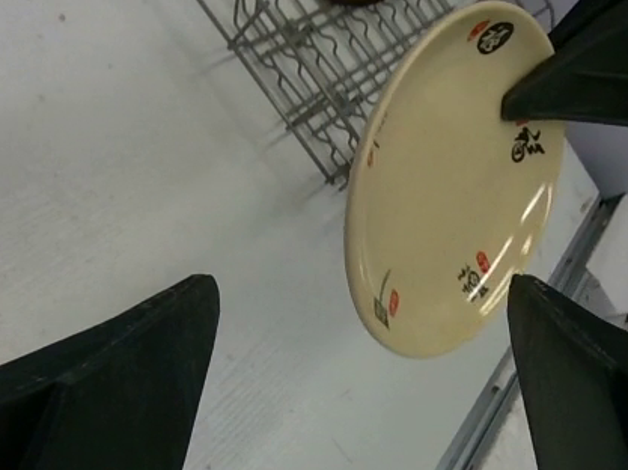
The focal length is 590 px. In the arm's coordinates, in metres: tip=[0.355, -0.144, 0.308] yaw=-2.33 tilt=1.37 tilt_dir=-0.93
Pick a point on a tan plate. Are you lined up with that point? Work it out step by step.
Tan plate: pixel (451, 183)
Where the gripper would land if it went straight down: (79, 405)
Offset right in the picture ≈ 0.086 m
Offset up in the picture ≈ 0.078 m
Picture right, in the arm's axes = (cos(yaw), sin(yaw)) = (cos(-2.33), sin(-2.33)) = (-0.688, -0.725)
Picture up, in the arm's axes = (-sin(yaw), cos(yaw)) = (0.725, -0.688)
Move = offset right * picture right + offset up * picture up = 0.086 * (-0.688, -0.725) + 0.078 * (0.725, -0.688) = (-0.003, -0.116) m
Goal = tip + move = (0.355, -0.144) + (-0.003, -0.116) = (0.352, -0.260) m
Distance to move = sqrt((-0.003)^2 + (-0.116)^2) = 0.116 m
Lined up (within 0.02 m)? 0.116 >= 0.02, so no
